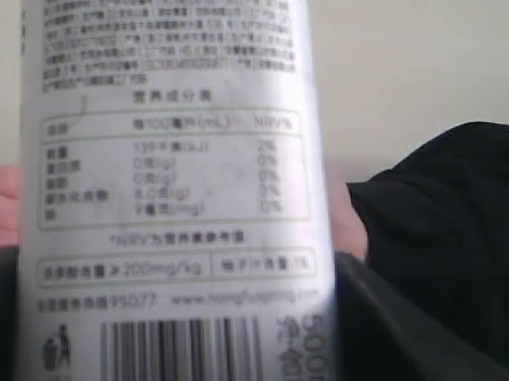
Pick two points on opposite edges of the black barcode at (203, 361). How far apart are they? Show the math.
True span ≈ 2.6 cm
Edge pixels: (102, 365), (260, 359)
Apparent span = √((260 - 102)² + (365 - 359)²) = 158 px
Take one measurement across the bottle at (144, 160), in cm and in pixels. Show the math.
True span ≈ 5.7 cm
Edge pixels: (22, 160), (321, 160)
Apparent span = 321 - 22 = 299 px
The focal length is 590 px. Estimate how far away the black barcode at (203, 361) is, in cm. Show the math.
Distance from the camera = focal length · true span / apparent span = 590 · 2.6 / 158 = 9.7 cm
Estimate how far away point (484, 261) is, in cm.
30.2
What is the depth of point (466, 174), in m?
0.324
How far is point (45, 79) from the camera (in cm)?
11.1
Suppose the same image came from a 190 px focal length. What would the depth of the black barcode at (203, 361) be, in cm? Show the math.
Distance from the camera = focal length · true span / apparent span = 190 · 2.6 / 158 = 3.1 cm
